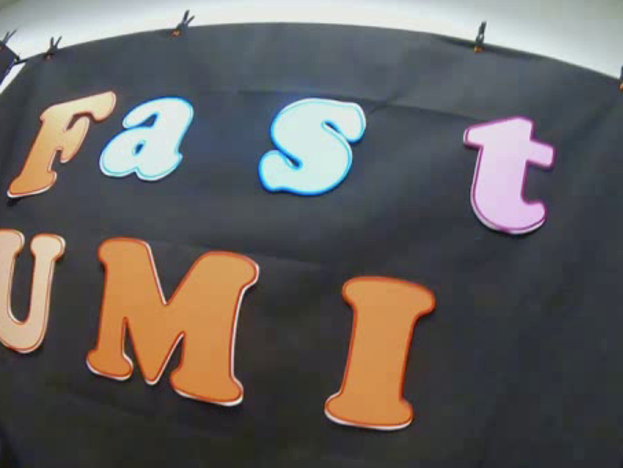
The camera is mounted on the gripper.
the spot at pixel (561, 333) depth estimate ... 641 millimetres.
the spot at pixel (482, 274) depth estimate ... 699 millimetres.
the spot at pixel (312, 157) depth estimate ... 792 millimetres.
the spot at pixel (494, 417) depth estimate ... 630 millimetres.
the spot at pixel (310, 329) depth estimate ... 721 millimetres.
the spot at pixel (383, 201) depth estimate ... 746 millimetres.
